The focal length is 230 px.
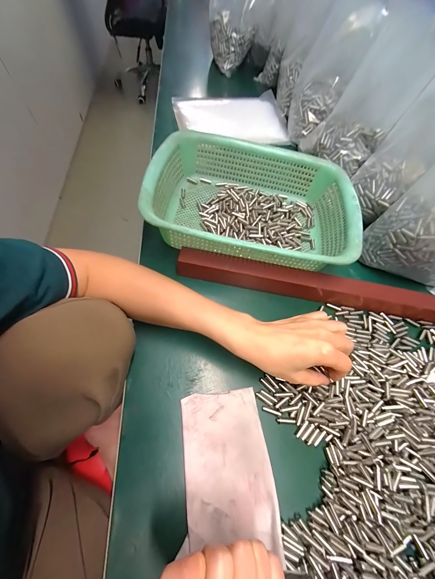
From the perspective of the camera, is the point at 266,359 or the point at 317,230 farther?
the point at 317,230

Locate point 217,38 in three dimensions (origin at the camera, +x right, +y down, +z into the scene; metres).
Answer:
(-0.001, -0.656, 0.612)

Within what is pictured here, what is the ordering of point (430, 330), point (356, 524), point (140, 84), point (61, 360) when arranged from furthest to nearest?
point (140, 84) → point (430, 330) → point (356, 524) → point (61, 360)

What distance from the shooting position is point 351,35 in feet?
1.37

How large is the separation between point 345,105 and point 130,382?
53.3 centimetres

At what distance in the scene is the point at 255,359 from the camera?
0.790ft

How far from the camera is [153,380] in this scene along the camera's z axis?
0.27m

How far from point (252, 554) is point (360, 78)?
0.58m

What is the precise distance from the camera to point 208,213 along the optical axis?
0.39 m

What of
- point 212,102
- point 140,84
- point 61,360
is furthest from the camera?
point 140,84

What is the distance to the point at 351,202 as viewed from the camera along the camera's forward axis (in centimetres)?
34.0

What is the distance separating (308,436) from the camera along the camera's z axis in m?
0.26

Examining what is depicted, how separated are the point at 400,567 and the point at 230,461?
0.18 meters

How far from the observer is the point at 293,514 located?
0.753 ft

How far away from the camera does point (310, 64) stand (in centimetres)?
45.6

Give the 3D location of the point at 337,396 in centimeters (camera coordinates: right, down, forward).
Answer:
(14.0, 12.4, 27.2)

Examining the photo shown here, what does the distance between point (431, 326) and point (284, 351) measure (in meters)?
0.27

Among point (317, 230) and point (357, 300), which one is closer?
point (357, 300)

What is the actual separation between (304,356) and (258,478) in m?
0.13

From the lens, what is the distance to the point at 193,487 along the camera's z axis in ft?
0.74

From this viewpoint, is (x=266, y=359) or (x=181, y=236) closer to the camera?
(x=266, y=359)

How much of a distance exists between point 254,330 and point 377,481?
0.635ft

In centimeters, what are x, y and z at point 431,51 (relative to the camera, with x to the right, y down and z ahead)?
(30.4, -33.9, 33.3)
